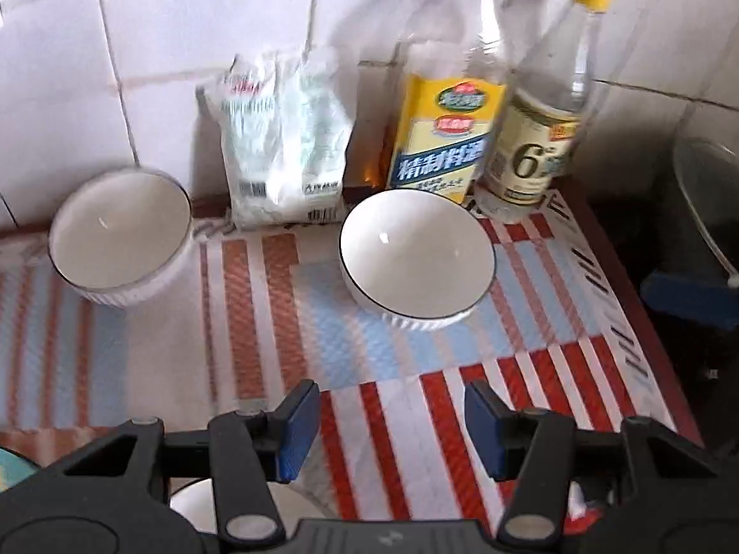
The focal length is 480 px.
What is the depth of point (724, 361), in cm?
41.9
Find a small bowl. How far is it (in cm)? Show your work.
Pixel: (415, 256)
Opposite edges: (346, 219), (482, 298)
Size in the image = √((482 - 346)² + (298 - 219)²) = 157 px
True size ≈ 11.5 cm
Distance from the camera = focal length × true size / size in the image = 480 × 11.5 / 157 = 35.2 cm
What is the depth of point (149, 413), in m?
0.299
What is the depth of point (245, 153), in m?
0.345
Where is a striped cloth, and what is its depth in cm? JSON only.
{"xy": [6, 350], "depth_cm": 29.6}
